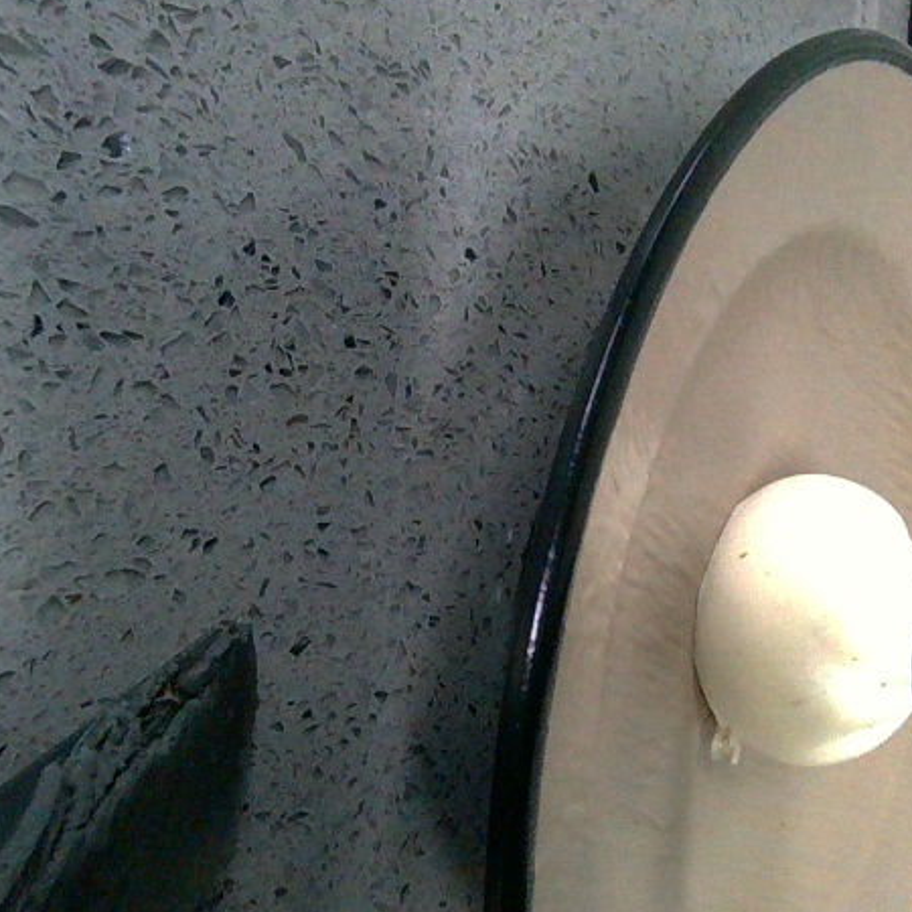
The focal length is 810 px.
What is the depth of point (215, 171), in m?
0.103
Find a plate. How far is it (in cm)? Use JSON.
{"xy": [647, 639], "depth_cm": 14.9}
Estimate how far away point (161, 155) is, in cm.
9.8
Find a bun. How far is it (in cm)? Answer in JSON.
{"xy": [811, 623], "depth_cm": 14.1}
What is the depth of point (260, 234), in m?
0.109
